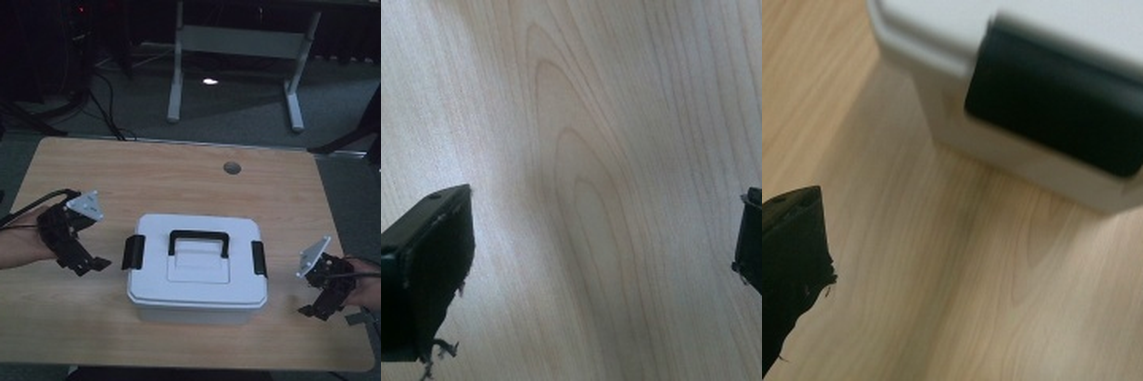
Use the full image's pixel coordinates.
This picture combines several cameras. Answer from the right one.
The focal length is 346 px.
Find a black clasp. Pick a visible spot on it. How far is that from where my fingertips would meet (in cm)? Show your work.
Where the fingertips would meet: at (986, 214), depth ≈ 11.4 cm
Black clasp: at (1074, 108), depth ≈ 11.8 cm
Forward = object depth - fingertip depth = 11.8 - 11.4 = 0.4 cm
Right of the fingertips ≈ 3.0 cm
Down from the fingertips ≈ -3.6 cm
Distance = sqrt(forward^2 + right^2 + down^2) = sqrt(0.4^2 + 3.0^2 + (-3.6)^2) = 4.7 cm
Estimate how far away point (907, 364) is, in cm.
23.2
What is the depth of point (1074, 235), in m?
0.248
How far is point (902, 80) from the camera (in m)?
0.284
